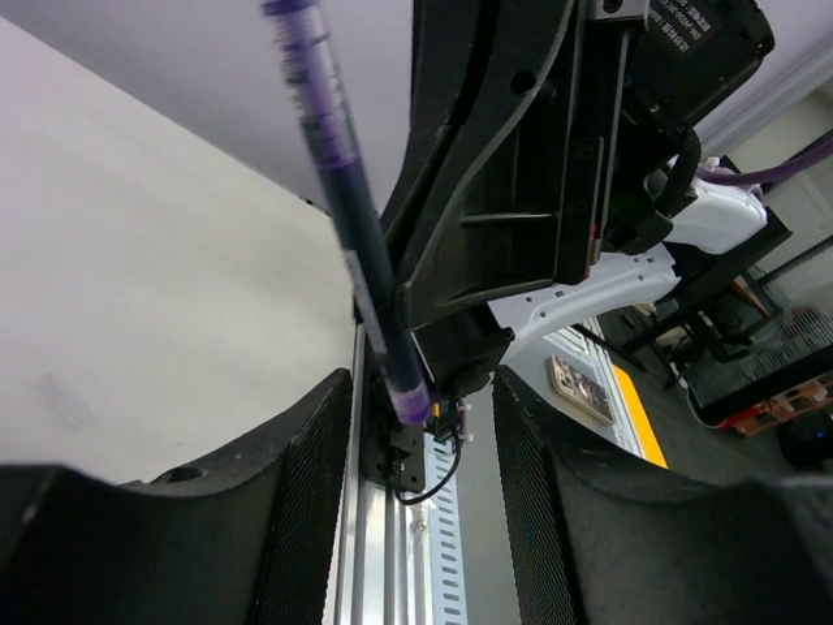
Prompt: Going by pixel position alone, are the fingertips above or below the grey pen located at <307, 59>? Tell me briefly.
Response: The fingertips appear below the grey pen located at <307, 59> in the 2D image.

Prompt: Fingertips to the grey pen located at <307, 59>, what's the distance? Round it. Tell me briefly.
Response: Estimated at 4 inches.

